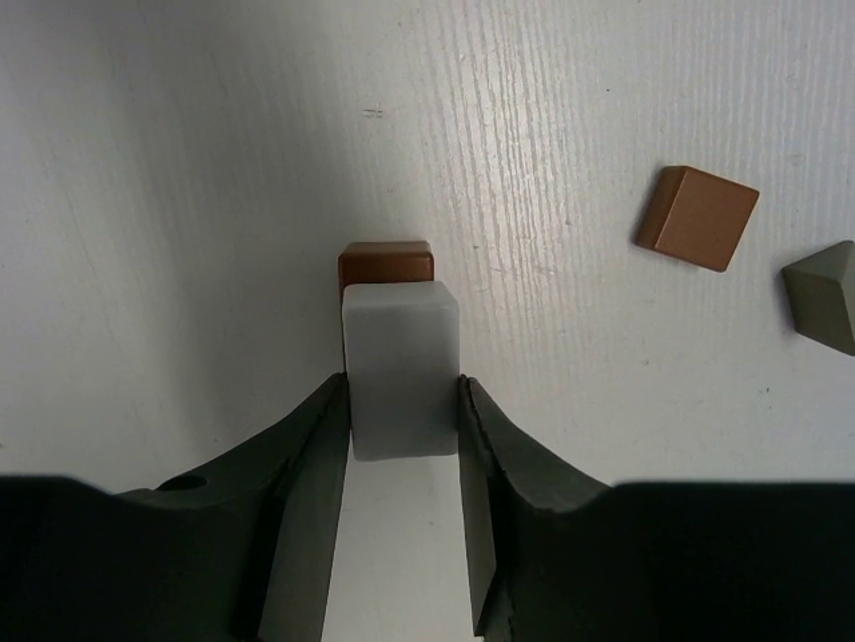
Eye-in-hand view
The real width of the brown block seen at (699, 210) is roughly 0.032 metres.
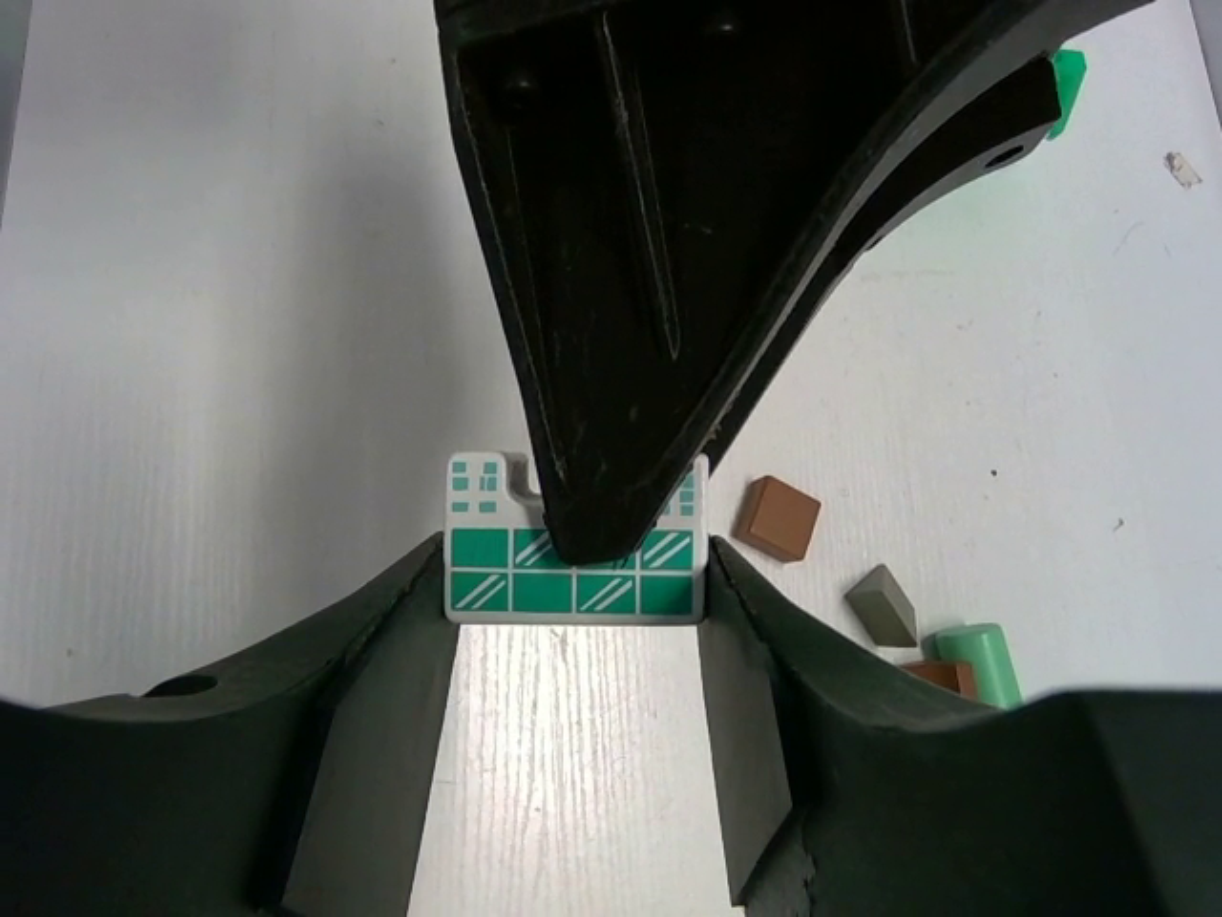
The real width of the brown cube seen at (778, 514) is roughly 0.033 metres.
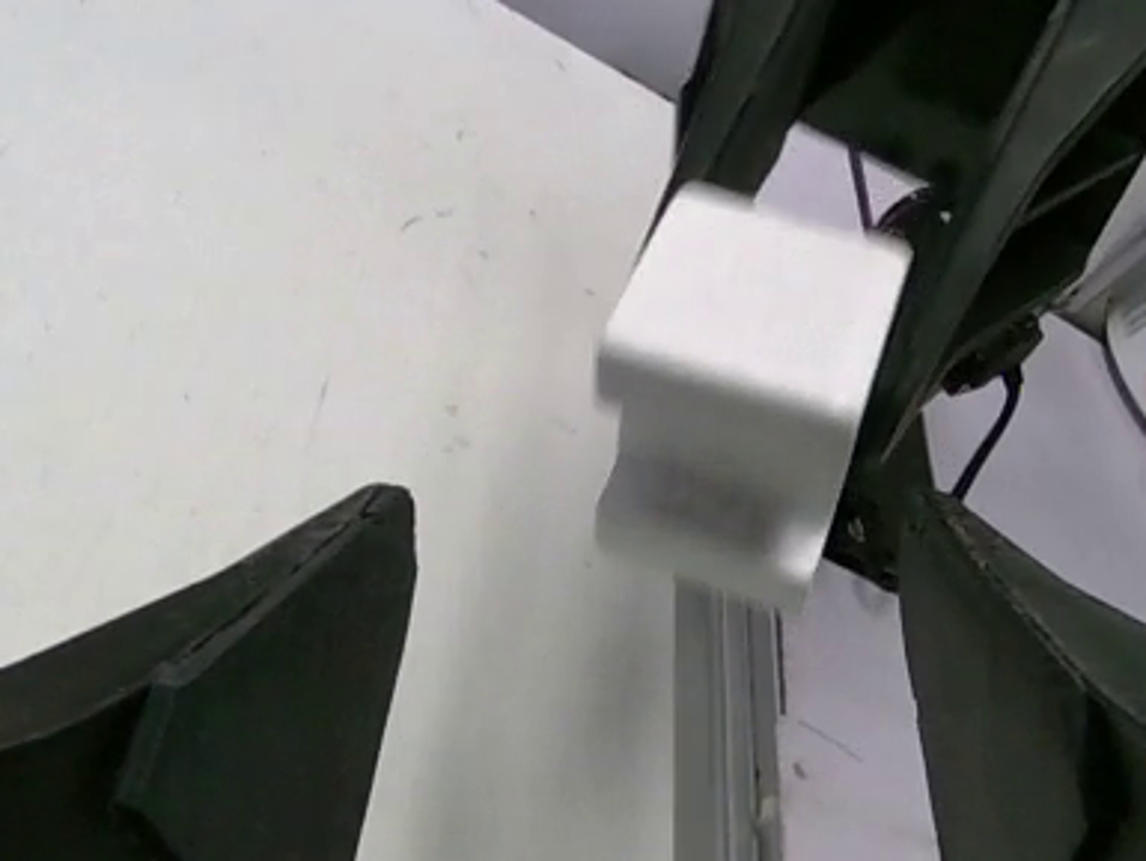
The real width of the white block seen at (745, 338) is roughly 0.030 metres.
